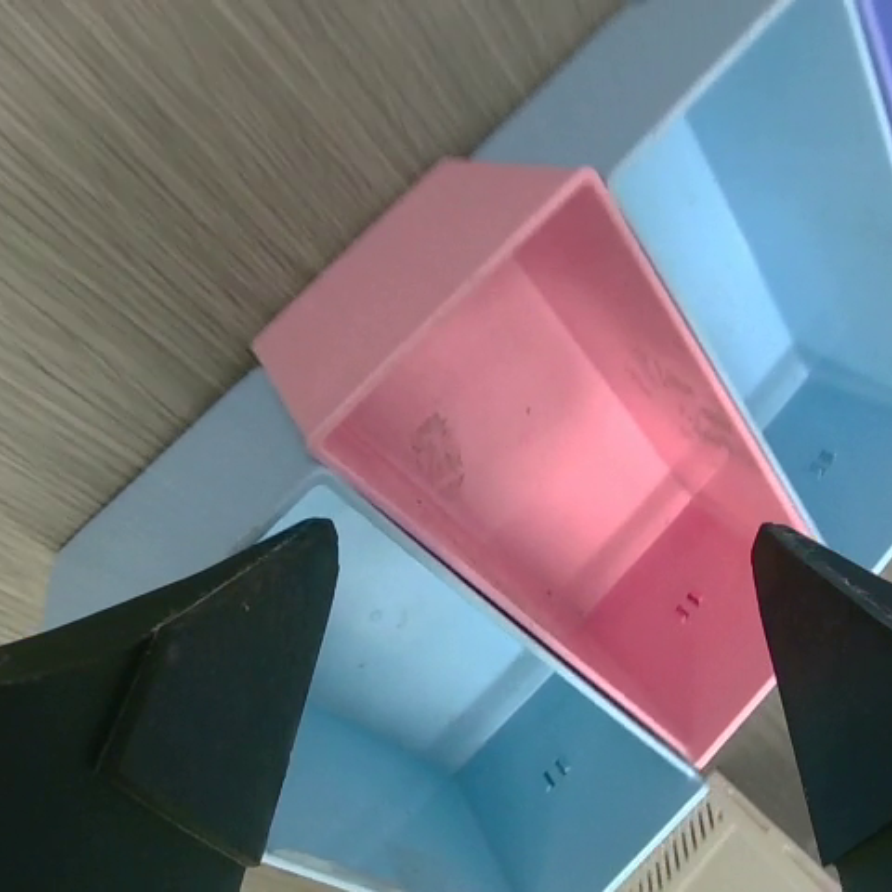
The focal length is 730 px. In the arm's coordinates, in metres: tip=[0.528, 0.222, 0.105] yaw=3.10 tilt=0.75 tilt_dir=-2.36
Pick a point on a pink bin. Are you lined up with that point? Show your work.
Pink bin: pixel (495, 367)
Where the gripper would land if lowered vertically: (398, 426)
Error right in the picture ≈ 0.031 m
Error up in the picture ≈ 0.014 m
Picture right, in the arm's axes = (cos(yaw), sin(yaw)) = (cos(3.10), sin(3.10)) = (-0.999, 0.042)
Picture up, in the arm's axes = (-sin(yaw), cos(yaw)) = (-0.042, -0.999)
Move = error right * picture right + error up * picture up = 0.031 * (-0.999, 0.042) + 0.014 * (-0.042, -0.999) = (-0.032, -0.013) m
Goal = tip + move = (0.528, 0.222) + (-0.032, -0.013) = (0.496, 0.209) m
Distance to move = sqrt((-0.032)^2 + (-0.013)^2) = 0.035 m
Lined up (within 0.02 m)? 0.035 >= 0.02, so no
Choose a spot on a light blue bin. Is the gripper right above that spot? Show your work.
Light blue bin: pixel (461, 766)
Where the gripper would land if lowered vertically: (398, 426)
Error right in the picture ≈ 0.019 m
Error up in the picture ≈ -0.143 m
Picture right, in the arm's axes = (cos(yaw), sin(yaw)) = (cos(3.10), sin(3.10)) = (-0.999, 0.042)
Picture up, in the arm's axes = (-sin(yaw), cos(yaw)) = (-0.042, -0.999)
Move = error right * picture right + error up * picture up = 0.019 * (-0.999, 0.042) + (-0.143) * (-0.042, -0.999) = (-0.013, 0.144) m
Goal = tip + move = (0.528, 0.222) + (-0.013, 0.144) = (0.515, 0.366) m
Distance to move = sqrt((-0.013)^2 + 0.144^2) = 0.145 m
Lined up (within 0.02 m)? 0.145 >= 0.02, so no
